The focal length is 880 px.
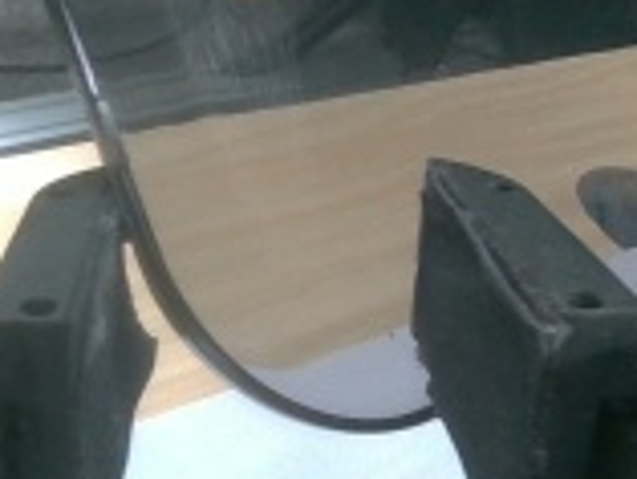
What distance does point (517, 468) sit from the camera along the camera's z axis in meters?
0.08

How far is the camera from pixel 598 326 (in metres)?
0.07

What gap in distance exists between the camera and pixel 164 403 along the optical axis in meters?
0.20

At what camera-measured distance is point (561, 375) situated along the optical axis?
0.08 metres

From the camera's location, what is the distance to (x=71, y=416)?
0.243 ft

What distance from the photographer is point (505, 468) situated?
0.08 metres

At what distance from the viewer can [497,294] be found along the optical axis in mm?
83
